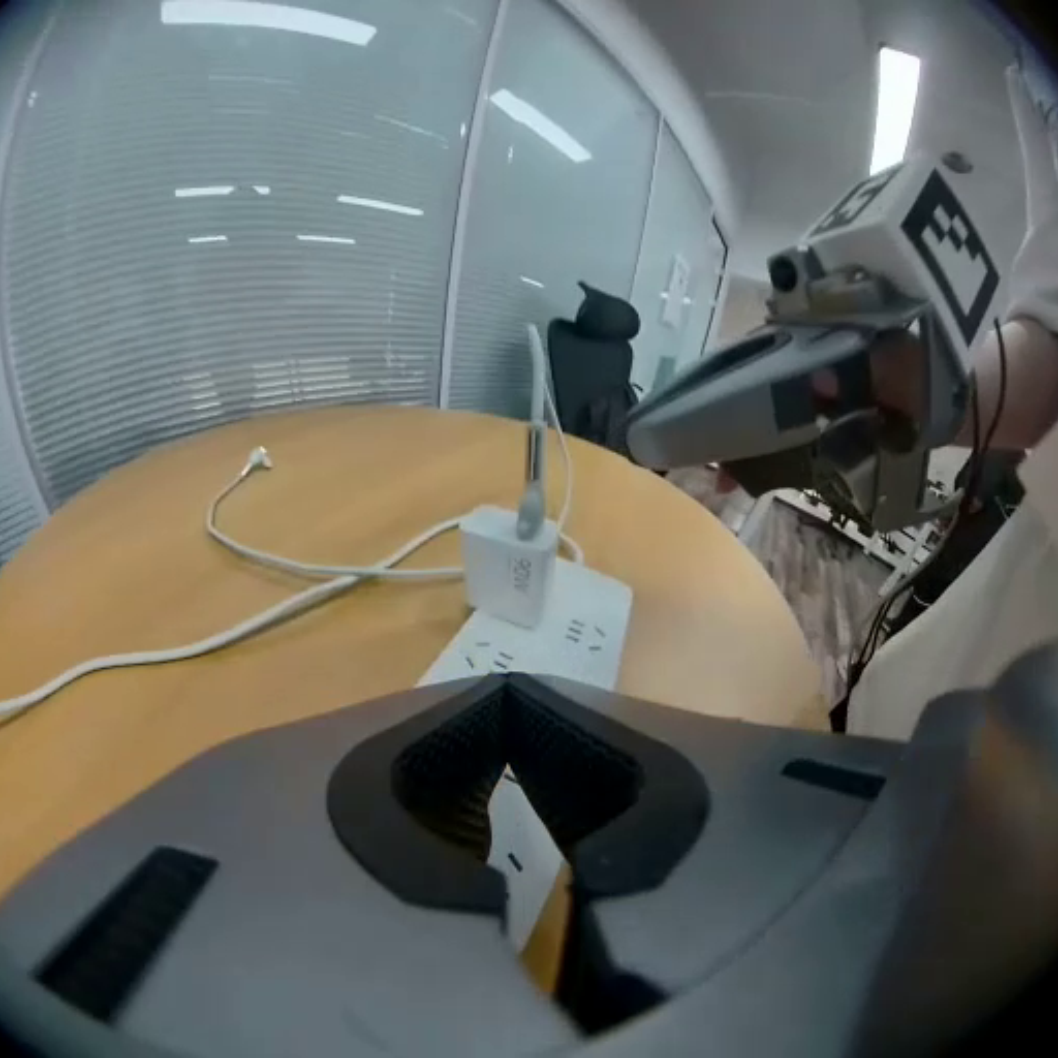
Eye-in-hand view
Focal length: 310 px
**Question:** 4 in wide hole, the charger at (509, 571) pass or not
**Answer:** Yes.

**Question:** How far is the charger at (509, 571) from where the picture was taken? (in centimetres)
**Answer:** 15.2 cm.

